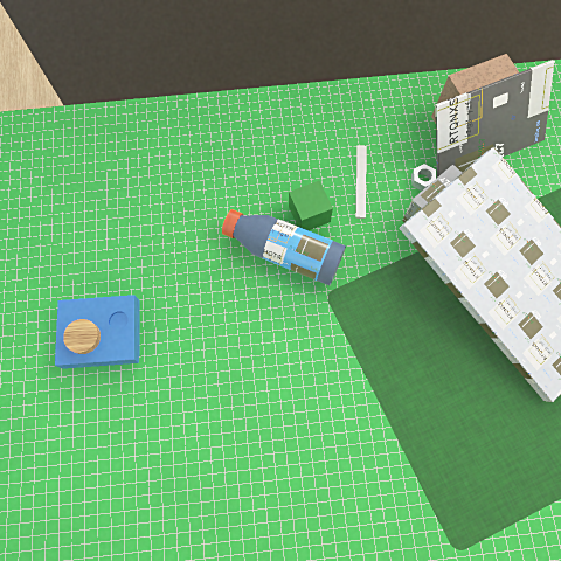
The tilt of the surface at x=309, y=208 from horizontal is 0 degrees.
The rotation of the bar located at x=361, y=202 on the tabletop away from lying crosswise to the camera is 87 degrees.
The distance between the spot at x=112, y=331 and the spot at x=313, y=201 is 25.7cm.
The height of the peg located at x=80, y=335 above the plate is 1.0cm.
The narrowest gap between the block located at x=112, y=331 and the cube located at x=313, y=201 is 19.7cm.
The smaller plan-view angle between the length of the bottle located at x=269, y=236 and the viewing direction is 65 degrees.
